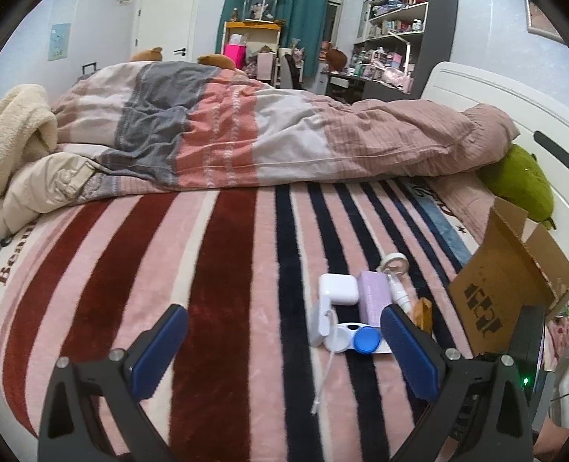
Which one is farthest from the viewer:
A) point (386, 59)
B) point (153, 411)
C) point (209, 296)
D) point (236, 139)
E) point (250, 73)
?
point (250, 73)

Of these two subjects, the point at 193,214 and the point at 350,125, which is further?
the point at 350,125

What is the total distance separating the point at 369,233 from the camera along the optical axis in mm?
387

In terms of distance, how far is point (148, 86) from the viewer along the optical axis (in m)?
0.396

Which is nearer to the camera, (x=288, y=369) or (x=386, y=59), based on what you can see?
(x=288, y=369)

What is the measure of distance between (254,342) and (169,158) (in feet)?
1.179

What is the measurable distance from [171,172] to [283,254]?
26.8 centimetres

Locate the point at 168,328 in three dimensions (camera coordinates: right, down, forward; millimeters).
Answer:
(-51, 42, 84)

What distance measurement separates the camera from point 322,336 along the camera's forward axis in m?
0.207

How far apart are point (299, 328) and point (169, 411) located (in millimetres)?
163

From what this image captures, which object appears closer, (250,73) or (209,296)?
(209,296)

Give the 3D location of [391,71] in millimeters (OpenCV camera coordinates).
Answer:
(763, -1159, 1217)

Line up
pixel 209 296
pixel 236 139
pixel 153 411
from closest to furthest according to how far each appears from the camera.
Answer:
pixel 153 411
pixel 209 296
pixel 236 139

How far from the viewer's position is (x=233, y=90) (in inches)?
19.05

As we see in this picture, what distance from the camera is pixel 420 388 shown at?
0.061 meters

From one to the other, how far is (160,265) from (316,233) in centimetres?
23.9

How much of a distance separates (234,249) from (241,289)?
6.6cm

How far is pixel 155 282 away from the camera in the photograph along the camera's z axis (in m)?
0.241

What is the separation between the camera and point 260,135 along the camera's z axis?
0.426m

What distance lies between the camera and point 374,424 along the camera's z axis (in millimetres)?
150

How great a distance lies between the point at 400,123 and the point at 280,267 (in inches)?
18.08

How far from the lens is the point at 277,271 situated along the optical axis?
291mm

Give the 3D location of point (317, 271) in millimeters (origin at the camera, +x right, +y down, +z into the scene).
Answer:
(45, 54, 302)
